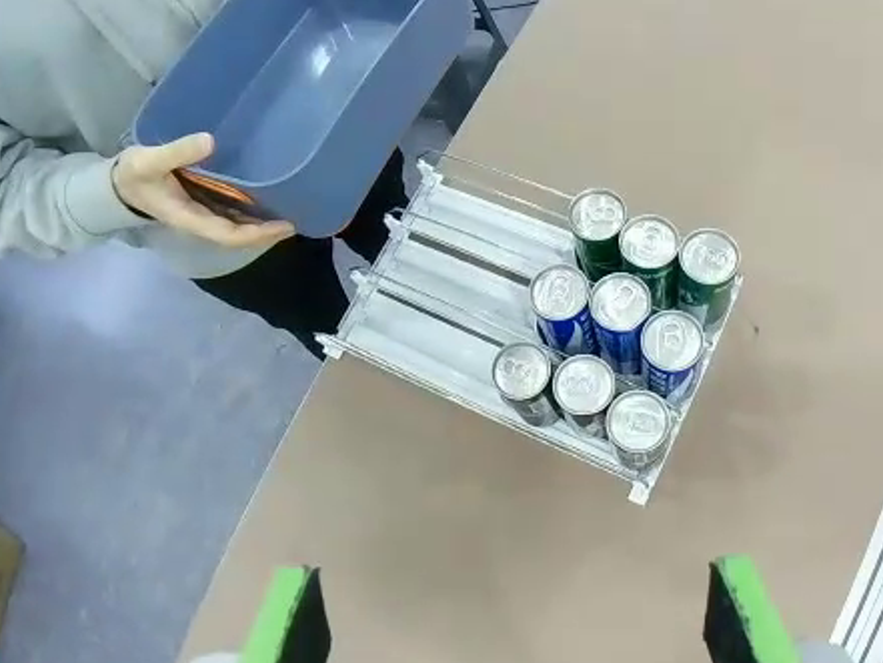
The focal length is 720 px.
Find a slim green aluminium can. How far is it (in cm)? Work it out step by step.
Pixel: (707, 255)
Edges: (680, 276), (736, 280)
Apparent size = √((736 - 680)² + (280 - 276)²) = 56 px
Real size ≈ 4.8 cm
Depth = focal length × real size / apparent size = 720 × 4.8 / 56 = 61.7 cm
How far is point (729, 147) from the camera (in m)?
0.772
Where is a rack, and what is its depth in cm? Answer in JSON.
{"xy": [441, 303], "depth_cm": 76.7}
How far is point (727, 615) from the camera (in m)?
0.123
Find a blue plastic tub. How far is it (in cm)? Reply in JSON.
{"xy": [321, 59], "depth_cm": 63.4}
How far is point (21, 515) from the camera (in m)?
1.788
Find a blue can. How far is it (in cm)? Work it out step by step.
Pixel: (561, 289)
Edges: (535, 314), (586, 307)
Apparent size = √((586 - 535)² + (314 - 307)²) = 51 px
Real size ≈ 4.3 cm
Depth = focal length × real size / apparent size = 720 × 4.3 / 51 = 60.7 cm
